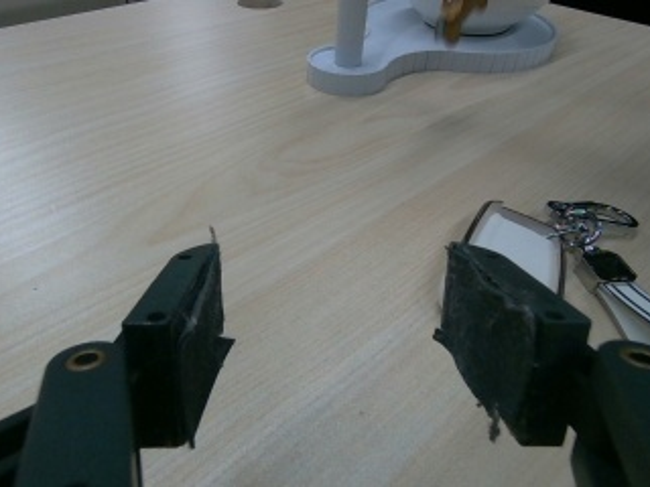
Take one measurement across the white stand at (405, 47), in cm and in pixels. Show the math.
Real size ≈ 18.6 cm
Edge pixels: (321, 47), (553, 47)
Size in the image = 553 - 321 = 232 px
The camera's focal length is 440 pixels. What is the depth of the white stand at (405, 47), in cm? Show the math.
Distance from the camera = focal length · real size / size in the image = 440 · 18.6 / 232 = 35.3 cm
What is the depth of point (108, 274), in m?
0.177
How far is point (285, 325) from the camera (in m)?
0.161
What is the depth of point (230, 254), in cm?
18.7
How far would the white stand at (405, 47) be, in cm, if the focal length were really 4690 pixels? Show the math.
Distance from the camera = focal length · real size / size in the image = 4690 · 18.6 / 232 = 376.0 cm
